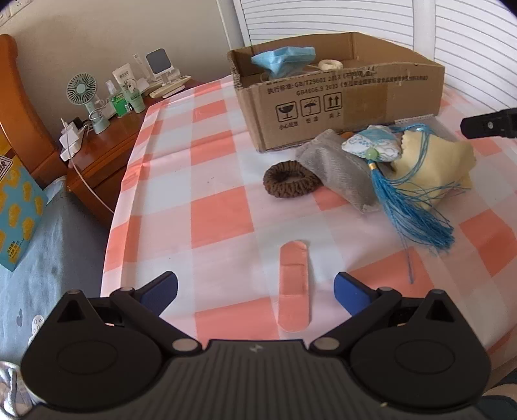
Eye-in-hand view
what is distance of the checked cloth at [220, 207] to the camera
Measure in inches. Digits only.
8.7
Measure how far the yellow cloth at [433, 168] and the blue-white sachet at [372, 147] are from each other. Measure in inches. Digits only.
2.1
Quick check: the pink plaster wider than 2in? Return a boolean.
False
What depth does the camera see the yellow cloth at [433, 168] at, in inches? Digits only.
5.7
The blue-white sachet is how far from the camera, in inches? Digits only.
6.6
